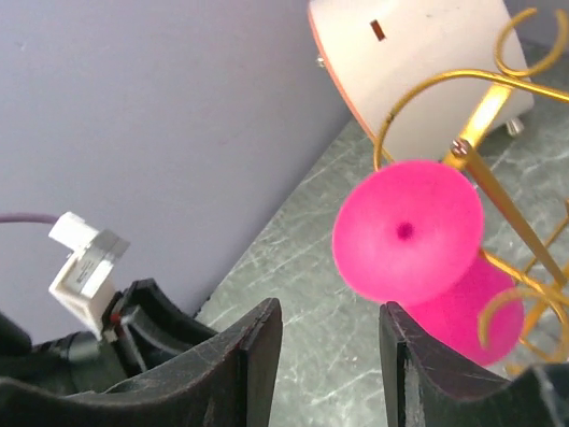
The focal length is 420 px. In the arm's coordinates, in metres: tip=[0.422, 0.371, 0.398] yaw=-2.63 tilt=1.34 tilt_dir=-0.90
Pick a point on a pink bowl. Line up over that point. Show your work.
Pink bowl: at (409, 226)
Spot straight below the gripper: (540, 394)
Error right in the picture ≈ 0.007 m, ignoring height (the point only appears left of the landing spot because of the viewpoint)
Error up in the picture ≈ 0.051 m
Picture right, in the arm's axes = (cos(yaw), sin(yaw)) = (cos(-2.63), sin(-2.63)) = (-0.872, -0.490)
Picture up, in the arm's axes = (-sin(yaw), cos(yaw)) = (0.490, -0.872)
Move = error right × picture right + error up × picture up = 0.007 × (-0.872, -0.490) + 0.051 × (0.490, -0.872) = (0.019, -0.048) m
Goal = tip + move = (0.422, 0.371) + (0.019, -0.048) = (0.441, 0.323) m
Length of the move = √(0.019² + (-0.048)²) = 0.052 m
Lined up before the move (within 0.02 m)? 0.052 ≥ 0.02, so no
